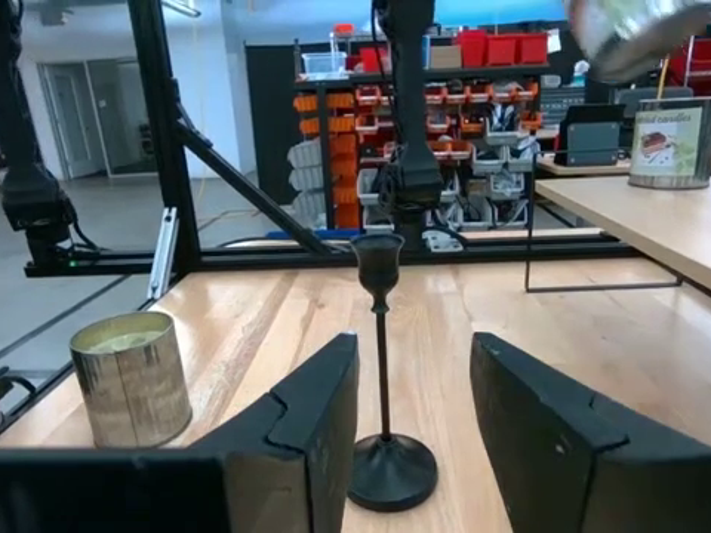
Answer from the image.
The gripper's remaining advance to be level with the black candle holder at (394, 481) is 147 millimeters.
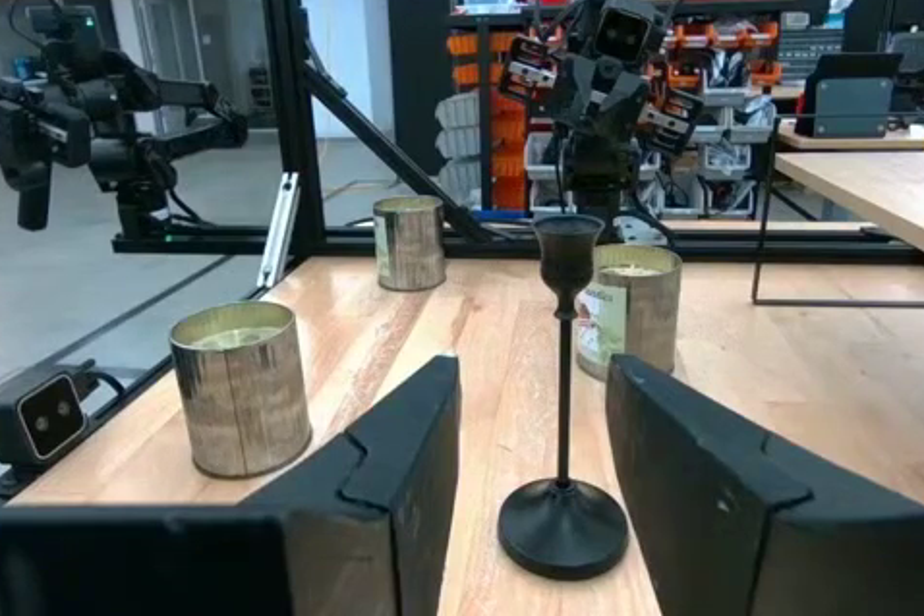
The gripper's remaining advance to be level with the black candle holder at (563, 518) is 159 millimeters.
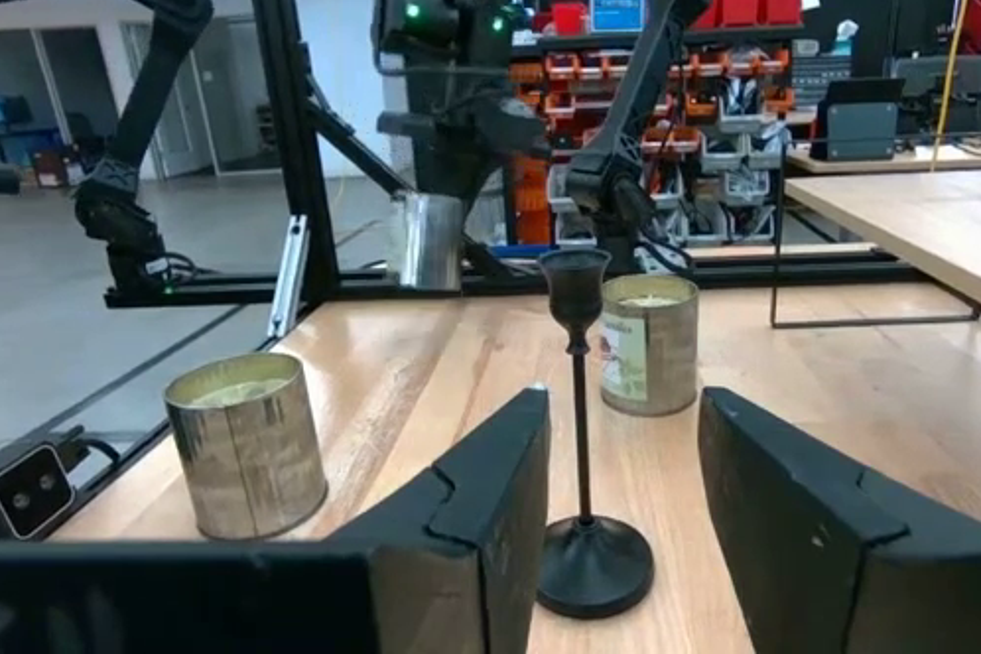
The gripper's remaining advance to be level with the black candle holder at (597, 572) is 152 millimeters.
